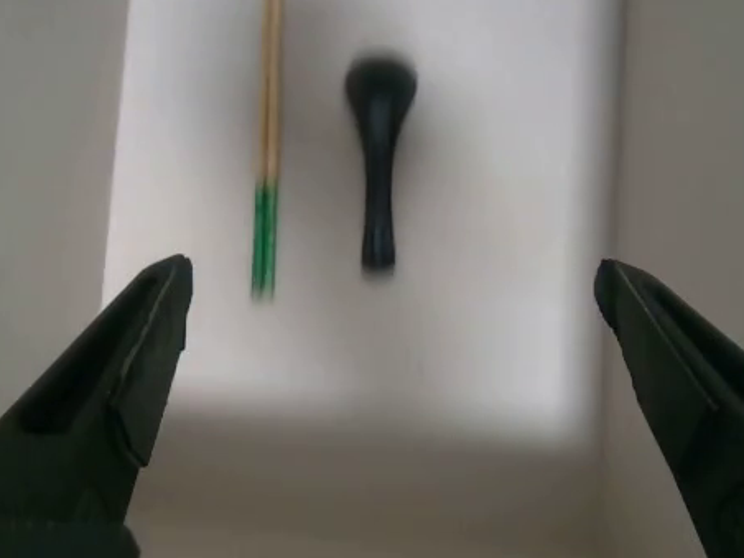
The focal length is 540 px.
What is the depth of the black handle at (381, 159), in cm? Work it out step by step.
Actual span ≈ 13.7 cm
Opposite edges: (381, 58), (381, 270)
Apparent span = 270 - 58 = 212 px
Distance = focal length × actual span / apparent span = 540 × 13.7 / 212 = 34.9 cm
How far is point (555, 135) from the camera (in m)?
0.335
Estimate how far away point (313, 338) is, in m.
0.358
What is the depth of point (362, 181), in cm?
36.9
